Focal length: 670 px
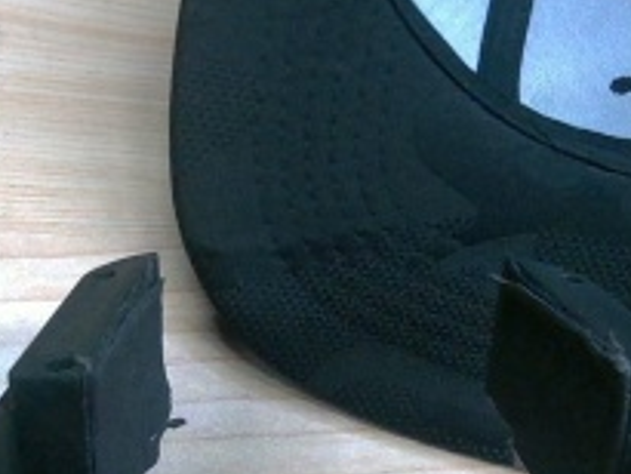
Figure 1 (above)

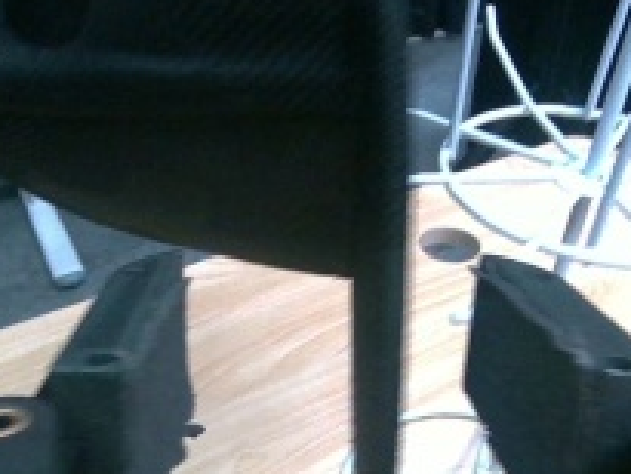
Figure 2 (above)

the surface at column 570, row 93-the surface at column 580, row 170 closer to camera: the surface at column 580, row 170
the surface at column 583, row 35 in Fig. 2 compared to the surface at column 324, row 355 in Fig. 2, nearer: the surface at column 324, row 355 in Fig. 2
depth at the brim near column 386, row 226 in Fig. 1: 16.0cm
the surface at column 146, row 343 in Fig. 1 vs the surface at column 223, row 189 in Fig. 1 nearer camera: the surface at column 146, row 343 in Fig. 1
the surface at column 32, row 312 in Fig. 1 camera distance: 13.7cm
